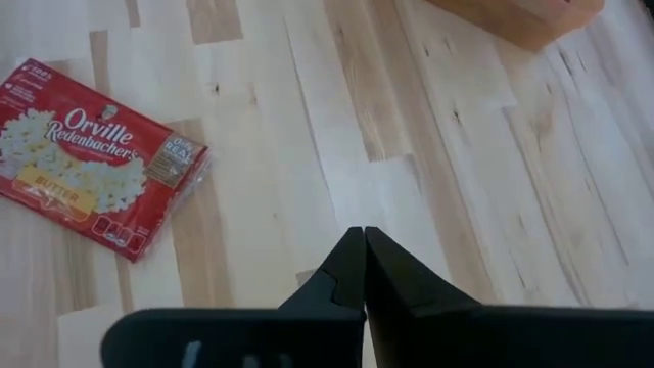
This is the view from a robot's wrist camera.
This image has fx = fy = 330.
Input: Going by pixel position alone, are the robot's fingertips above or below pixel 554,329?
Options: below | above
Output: above
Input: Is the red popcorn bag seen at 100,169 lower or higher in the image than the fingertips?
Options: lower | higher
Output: higher
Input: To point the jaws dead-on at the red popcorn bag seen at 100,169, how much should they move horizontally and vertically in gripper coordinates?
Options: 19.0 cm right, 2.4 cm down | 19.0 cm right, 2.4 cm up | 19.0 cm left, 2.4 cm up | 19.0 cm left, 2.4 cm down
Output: 19.0 cm left, 2.4 cm down
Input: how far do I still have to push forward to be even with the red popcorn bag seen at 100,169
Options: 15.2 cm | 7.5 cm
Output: 15.2 cm
